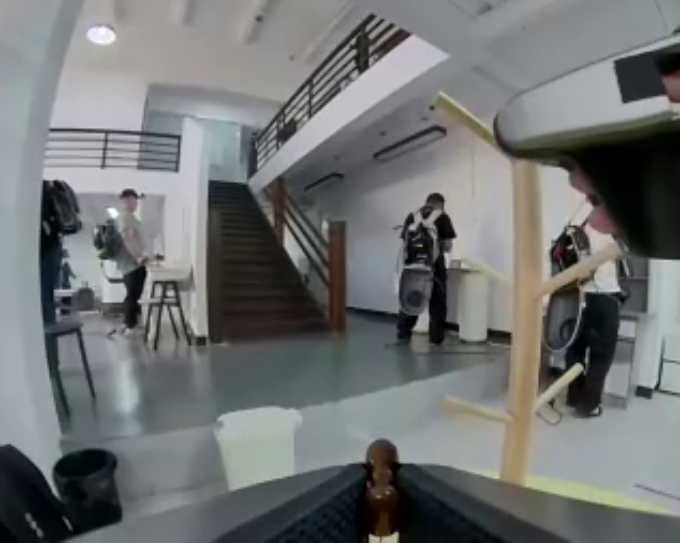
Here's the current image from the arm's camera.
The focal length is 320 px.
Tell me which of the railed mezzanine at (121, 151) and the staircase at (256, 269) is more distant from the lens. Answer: the railed mezzanine
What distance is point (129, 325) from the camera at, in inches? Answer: 135.6 inches
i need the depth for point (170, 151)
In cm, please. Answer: 625.6 centimeters
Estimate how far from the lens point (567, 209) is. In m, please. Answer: 2.529 meters
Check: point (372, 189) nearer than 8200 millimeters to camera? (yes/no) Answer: yes
